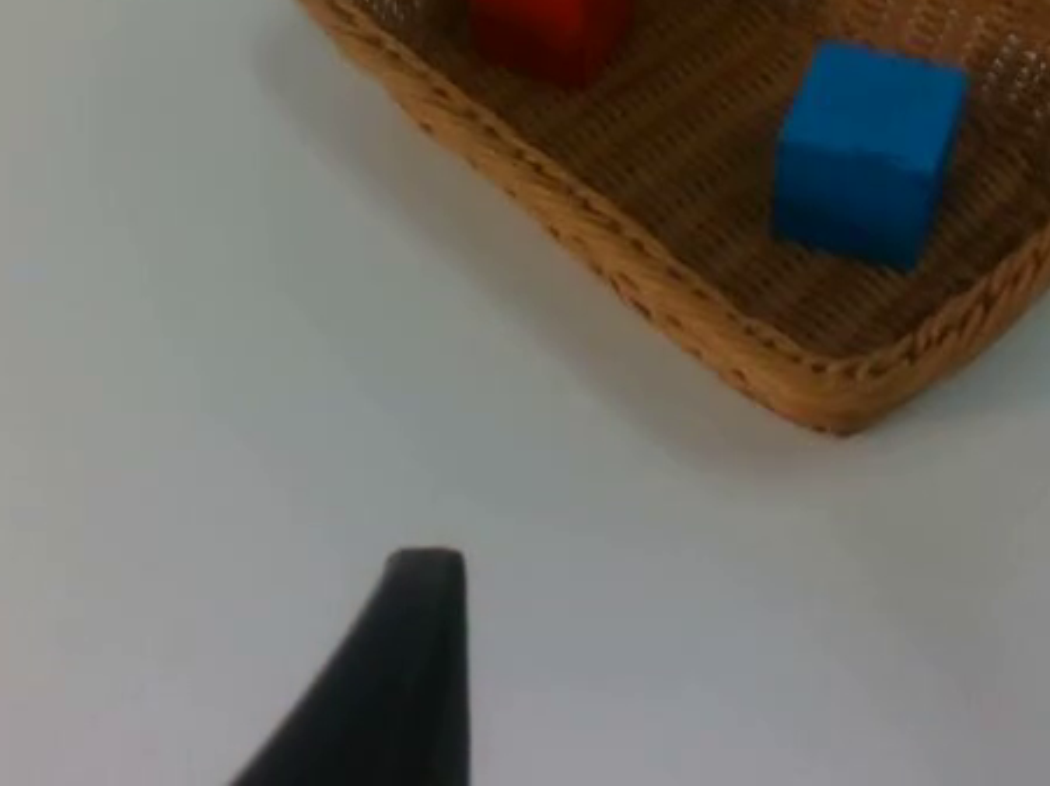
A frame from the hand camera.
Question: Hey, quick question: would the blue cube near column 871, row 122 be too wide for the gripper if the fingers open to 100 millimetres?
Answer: No

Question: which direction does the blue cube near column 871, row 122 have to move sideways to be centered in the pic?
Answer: Left

